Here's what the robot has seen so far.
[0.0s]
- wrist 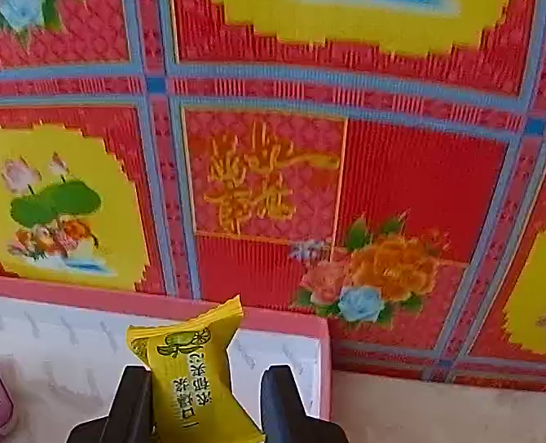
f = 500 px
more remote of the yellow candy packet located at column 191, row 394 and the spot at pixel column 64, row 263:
spot at pixel column 64, row 263
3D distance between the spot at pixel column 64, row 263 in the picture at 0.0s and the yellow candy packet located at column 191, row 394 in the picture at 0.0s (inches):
7
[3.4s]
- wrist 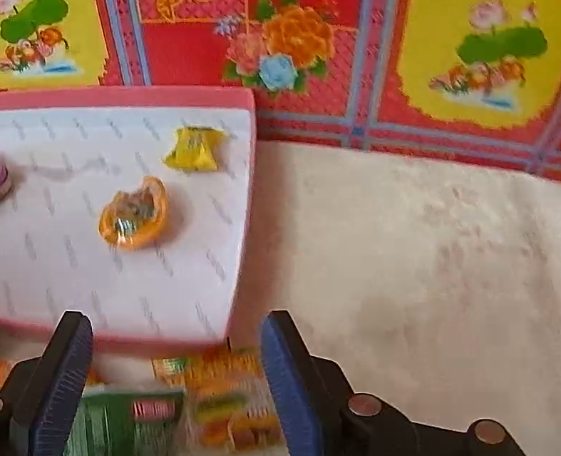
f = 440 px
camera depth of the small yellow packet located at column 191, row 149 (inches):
10
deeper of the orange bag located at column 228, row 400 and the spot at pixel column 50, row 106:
spot at pixel column 50, row 106
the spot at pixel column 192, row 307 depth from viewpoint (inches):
8
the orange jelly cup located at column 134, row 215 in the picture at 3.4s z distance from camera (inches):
8
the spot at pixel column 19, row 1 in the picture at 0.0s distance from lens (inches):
7
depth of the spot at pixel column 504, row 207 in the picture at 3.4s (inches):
10
